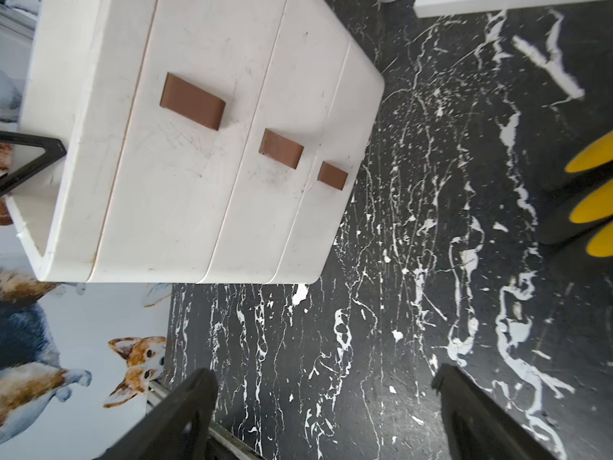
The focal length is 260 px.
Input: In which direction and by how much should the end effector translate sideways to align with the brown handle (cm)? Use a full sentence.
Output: Centering the tool tip on the brown handle calls for a sideways translation of 9.2cm left.
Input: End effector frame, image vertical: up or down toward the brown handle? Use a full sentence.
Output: As shown by the wrist cam, the gripper reaches the brown handle in aim by moving up.
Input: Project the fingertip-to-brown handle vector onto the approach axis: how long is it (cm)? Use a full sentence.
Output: Along the tool axis, the brown handle sits beyond the tool tip by 13.0cm.
